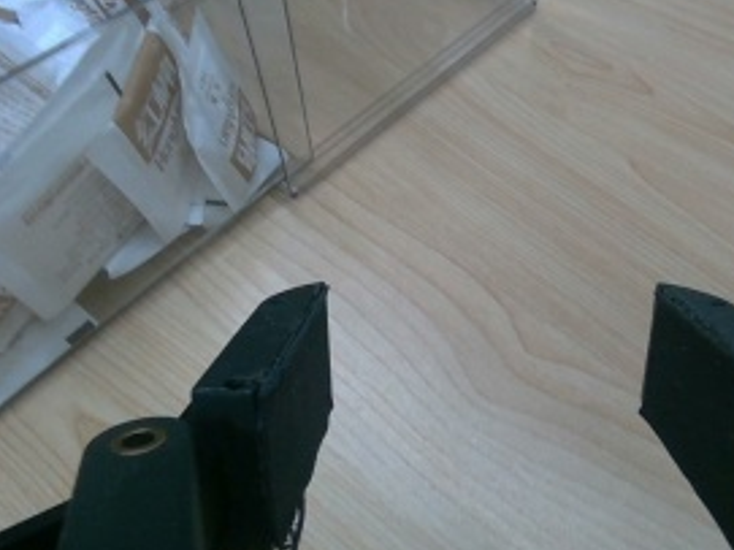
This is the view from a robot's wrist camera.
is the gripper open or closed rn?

Open, with a gap between the jaws

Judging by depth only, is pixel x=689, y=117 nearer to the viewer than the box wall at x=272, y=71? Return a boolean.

False

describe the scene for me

A wrist camera looks down at a light wooden surface, with two dark gripper jaws at the bottom and right of the view. At the upper left is a clear plastic container with white packets that have brown printed labels. The surface between the jaws is empty.

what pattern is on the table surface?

Wavy wood grain

